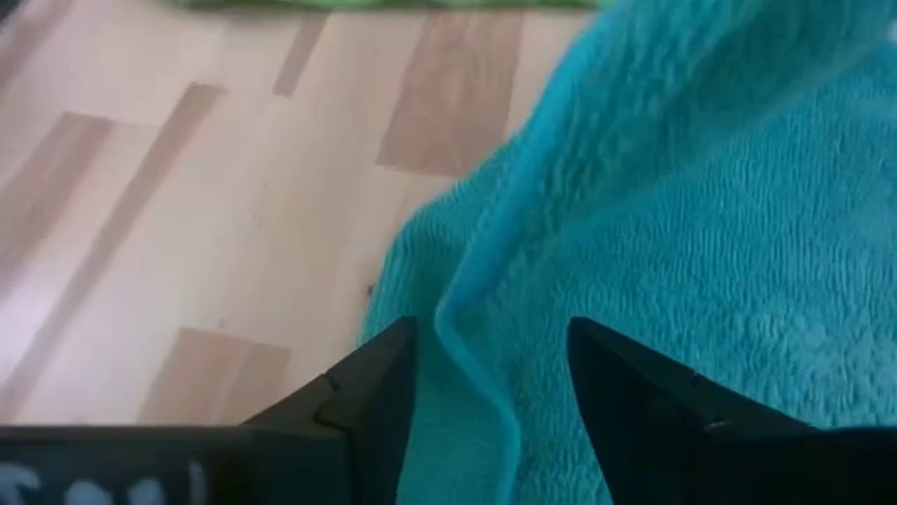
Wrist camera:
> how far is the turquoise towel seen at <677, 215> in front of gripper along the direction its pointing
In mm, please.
61 mm
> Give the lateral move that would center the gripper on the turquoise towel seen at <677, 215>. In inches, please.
Right 3 in
